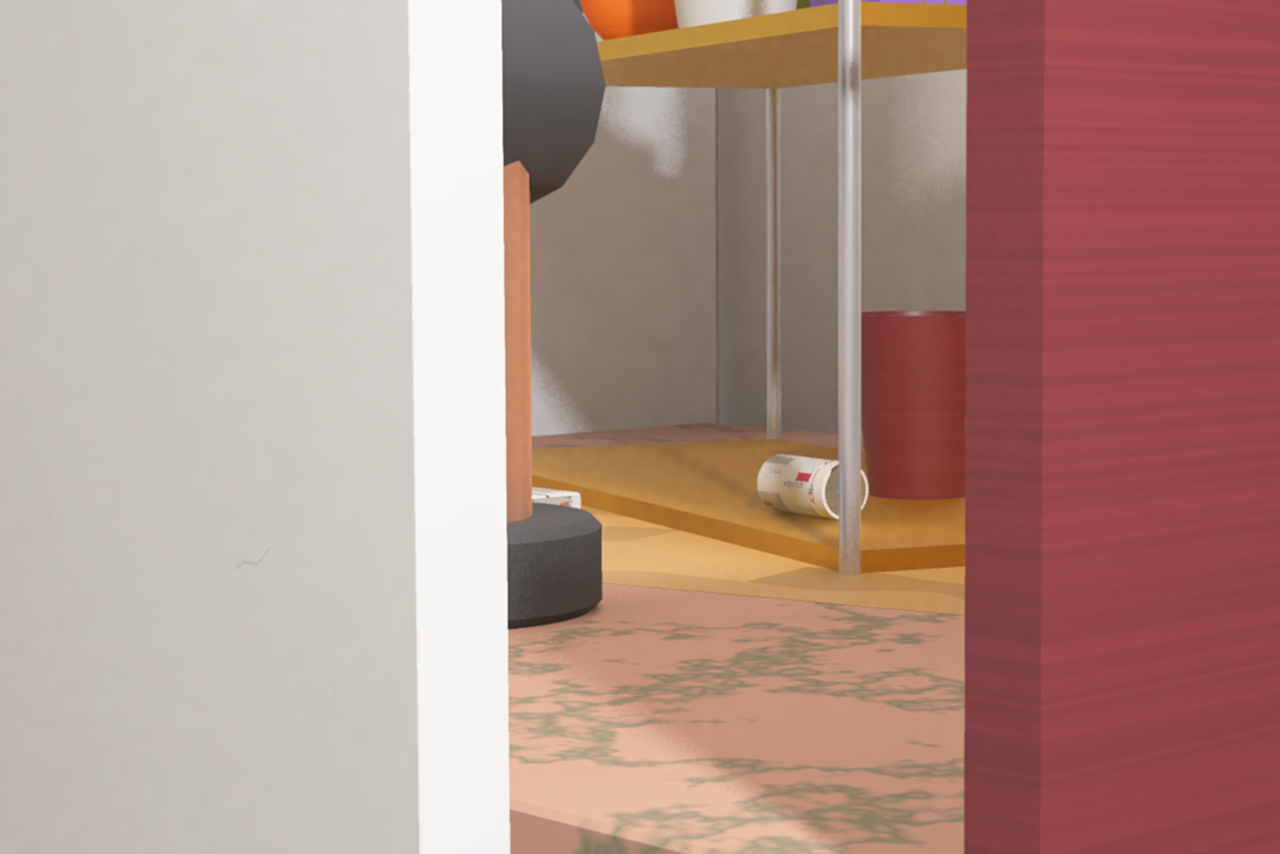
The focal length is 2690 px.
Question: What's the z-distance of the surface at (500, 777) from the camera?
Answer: approximately 1.6 ft

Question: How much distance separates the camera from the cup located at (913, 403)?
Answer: approximately 4.2 ft

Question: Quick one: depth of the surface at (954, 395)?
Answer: approximately 4.2 ft

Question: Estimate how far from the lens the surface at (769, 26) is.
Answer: approximately 3.8 ft

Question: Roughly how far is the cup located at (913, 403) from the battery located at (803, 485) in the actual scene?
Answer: approximately 0.3 ft

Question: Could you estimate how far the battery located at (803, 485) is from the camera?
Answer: approximately 4.0 ft

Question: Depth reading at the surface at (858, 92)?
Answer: approximately 3.5 ft

